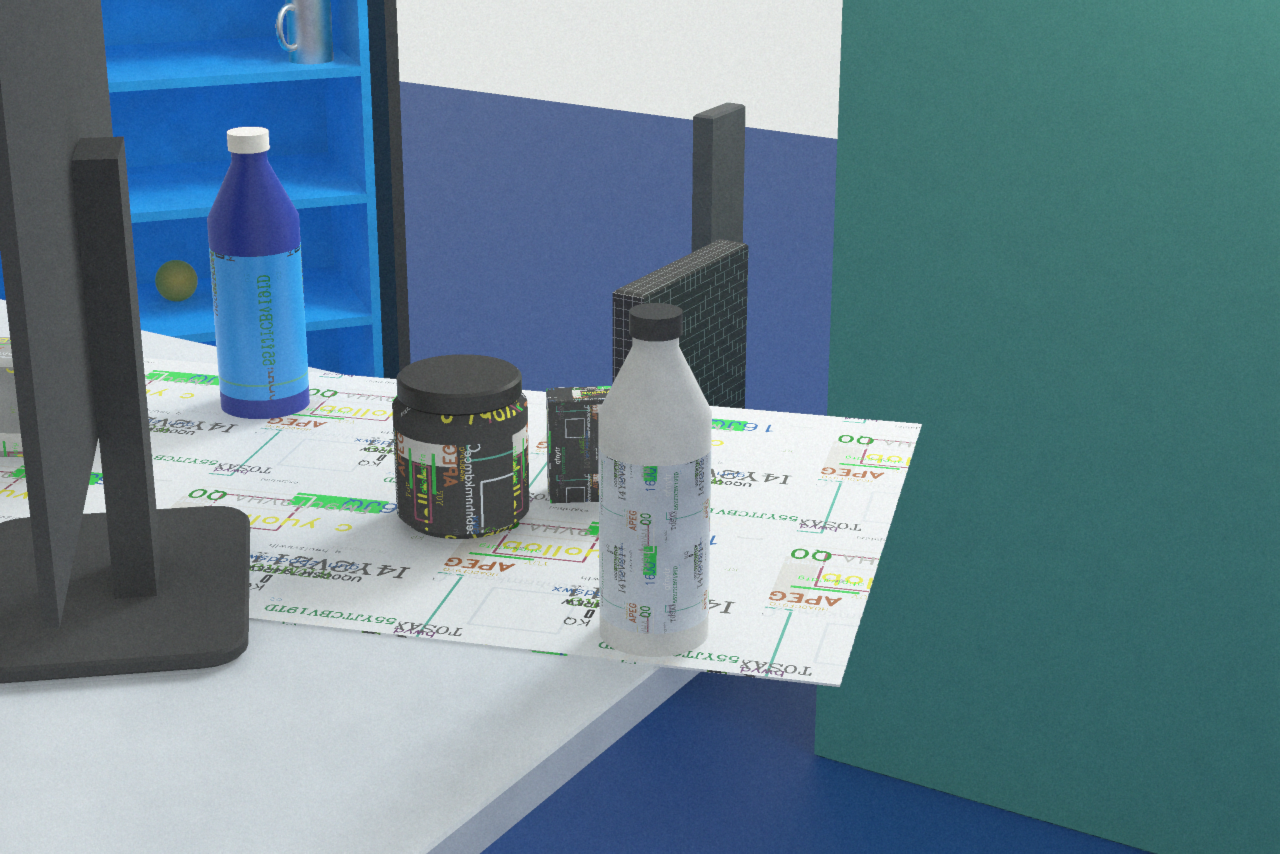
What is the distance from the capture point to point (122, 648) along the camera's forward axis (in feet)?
3.905

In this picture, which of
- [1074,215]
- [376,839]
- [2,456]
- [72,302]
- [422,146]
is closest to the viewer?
[376,839]

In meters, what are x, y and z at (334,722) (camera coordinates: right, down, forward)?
(-0.167, 0.162, 1.134)

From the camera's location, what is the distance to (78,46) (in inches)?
48.95

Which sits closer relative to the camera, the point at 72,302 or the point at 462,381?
the point at 72,302

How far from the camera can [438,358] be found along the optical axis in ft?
4.549

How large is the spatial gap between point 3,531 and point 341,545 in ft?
0.717

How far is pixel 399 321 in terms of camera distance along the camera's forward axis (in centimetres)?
355.7

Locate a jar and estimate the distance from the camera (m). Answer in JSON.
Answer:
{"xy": [461, 446], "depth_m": 1.329}

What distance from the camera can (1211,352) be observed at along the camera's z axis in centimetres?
233.8

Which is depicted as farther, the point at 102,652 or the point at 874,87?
the point at 874,87

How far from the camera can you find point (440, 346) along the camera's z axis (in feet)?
14.431

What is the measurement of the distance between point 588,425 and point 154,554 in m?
0.305

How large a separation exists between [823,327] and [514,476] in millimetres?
3214

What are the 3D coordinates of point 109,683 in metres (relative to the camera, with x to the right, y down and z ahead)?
(-0.301, 0.145, 1.175)

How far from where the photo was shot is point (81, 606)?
48.87 inches

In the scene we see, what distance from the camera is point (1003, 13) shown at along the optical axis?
2.341 metres

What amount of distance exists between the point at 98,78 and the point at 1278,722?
1.646 m
